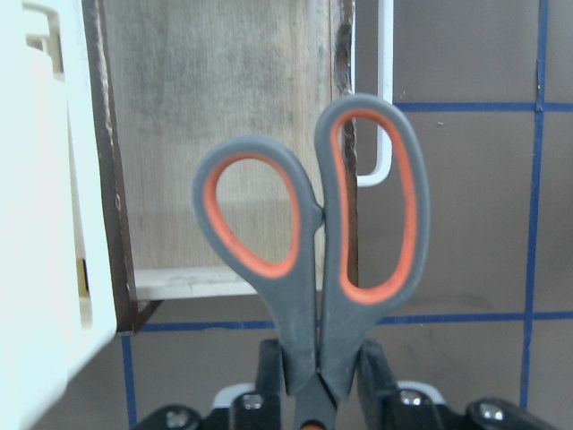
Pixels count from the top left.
What is the depth value of pixel (523, 136)? Roughly is fine. Spell it out.

Four hundred sixty-seven millimetres

Which of the two, pixel (11, 230) or pixel (369, 269), is further from the camera?

Pixel (369, 269)

Figure out whether pixel (508, 160) or pixel (24, 106) is nearer the camera.

Pixel (24, 106)

dist pixel (247, 347) to pixel (11, 230)? Roughly is fine. Spell it out.

Three hundred fifty millimetres

I want to know how far pixel (247, 347) is from the camera. Roughly is fine. Spell it out.

Four hundred eighty-eight millimetres

